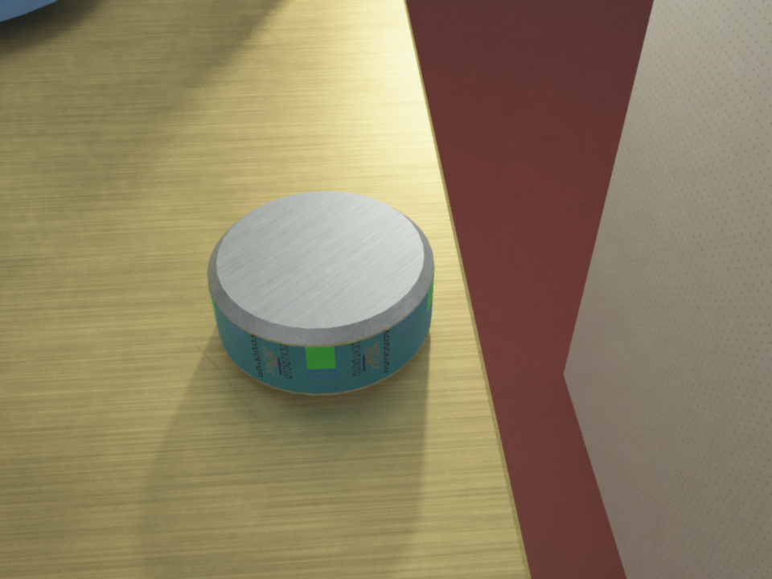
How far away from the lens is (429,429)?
0.896 ft

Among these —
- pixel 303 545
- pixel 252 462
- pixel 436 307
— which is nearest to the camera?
pixel 303 545

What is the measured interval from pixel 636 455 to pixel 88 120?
0.840m

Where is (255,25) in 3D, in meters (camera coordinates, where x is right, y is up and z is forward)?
(-0.085, 0.172, 0.503)

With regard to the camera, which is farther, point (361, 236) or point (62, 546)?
point (361, 236)

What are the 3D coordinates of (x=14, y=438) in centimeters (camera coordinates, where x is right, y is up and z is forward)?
(-13.0, -5.2, 27.1)

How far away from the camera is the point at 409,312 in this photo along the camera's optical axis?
0.890ft

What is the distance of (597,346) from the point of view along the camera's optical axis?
1.163 metres

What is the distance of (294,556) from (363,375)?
0.219 feet

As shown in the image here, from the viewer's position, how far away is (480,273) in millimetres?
1544

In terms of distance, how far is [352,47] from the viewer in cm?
48.1

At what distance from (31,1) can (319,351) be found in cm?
37.9

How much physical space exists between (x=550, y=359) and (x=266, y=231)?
1144 mm

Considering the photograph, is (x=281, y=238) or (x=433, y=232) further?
(x=433, y=232)

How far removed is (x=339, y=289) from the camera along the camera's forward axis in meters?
0.274

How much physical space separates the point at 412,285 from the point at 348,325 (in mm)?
30

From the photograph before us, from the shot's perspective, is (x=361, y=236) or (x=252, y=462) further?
(x=361, y=236)

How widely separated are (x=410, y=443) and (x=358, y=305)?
51 mm

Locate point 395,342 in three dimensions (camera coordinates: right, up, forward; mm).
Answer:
(3, -19, 274)

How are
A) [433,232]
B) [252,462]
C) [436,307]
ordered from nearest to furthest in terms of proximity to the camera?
1. [252,462]
2. [436,307]
3. [433,232]

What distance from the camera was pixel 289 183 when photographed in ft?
1.241

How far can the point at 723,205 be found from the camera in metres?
0.755

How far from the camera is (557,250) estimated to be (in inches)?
62.71
